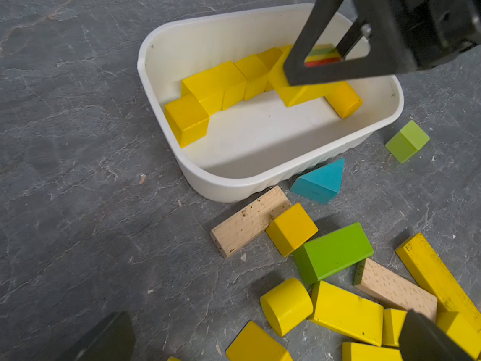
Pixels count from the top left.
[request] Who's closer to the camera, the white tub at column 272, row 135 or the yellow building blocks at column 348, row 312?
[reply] the yellow building blocks
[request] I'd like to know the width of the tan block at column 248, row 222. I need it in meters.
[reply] 0.025 m
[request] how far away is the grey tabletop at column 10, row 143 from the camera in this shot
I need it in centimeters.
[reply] 23.5 cm
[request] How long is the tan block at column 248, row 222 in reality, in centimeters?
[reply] 7.6 cm
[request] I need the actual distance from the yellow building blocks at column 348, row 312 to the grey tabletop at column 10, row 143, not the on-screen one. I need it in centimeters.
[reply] 30.9 cm
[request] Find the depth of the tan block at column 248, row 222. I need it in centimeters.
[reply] 24.3 cm
